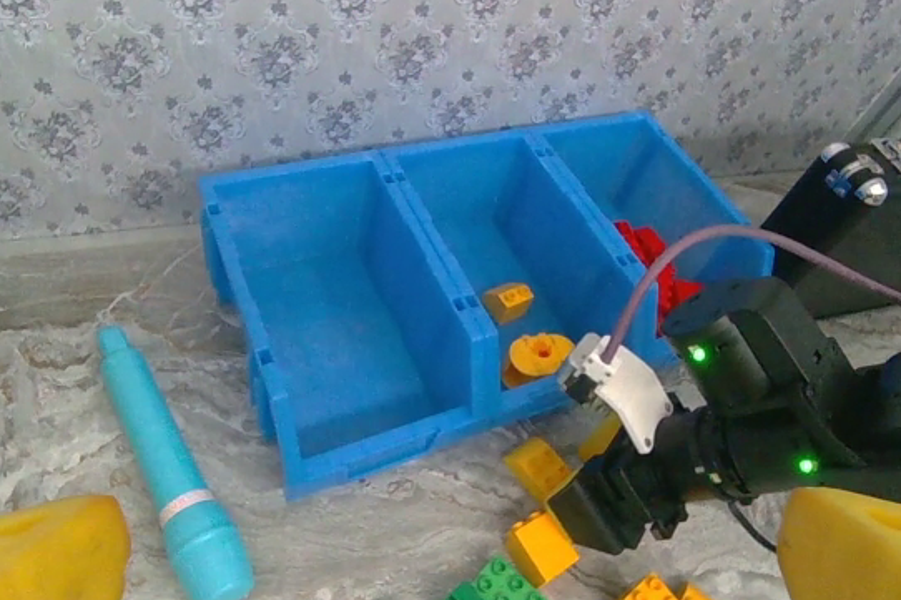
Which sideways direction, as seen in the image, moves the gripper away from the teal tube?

right

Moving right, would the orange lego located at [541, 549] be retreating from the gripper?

Yes.

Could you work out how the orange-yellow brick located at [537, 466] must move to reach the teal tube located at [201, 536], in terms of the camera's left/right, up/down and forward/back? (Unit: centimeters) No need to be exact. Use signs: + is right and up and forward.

(-22, -2, -10)

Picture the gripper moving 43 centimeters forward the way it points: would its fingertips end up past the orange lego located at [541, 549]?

Yes.

